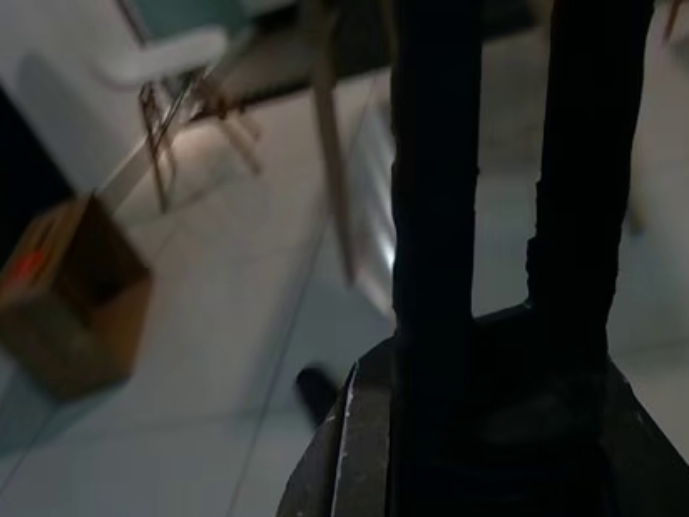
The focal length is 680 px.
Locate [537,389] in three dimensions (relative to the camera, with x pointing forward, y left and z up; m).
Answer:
(0.070, -0.020, -0.014)

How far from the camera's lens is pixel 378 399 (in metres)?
0.079

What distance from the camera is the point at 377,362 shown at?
0.273 ft

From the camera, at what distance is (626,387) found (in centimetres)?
7.6

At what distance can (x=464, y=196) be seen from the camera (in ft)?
0.208

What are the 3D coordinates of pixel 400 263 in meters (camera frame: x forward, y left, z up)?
(0.067, -0.006, 0.000)

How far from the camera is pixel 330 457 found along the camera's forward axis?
7.4 centimetres

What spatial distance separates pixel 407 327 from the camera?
0.224ft

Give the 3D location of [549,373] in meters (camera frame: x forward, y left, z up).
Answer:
(0.070, -0.022, -0.012)

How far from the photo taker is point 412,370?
6.9 cm

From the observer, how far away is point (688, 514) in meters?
0.064

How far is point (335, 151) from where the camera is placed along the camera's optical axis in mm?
1271
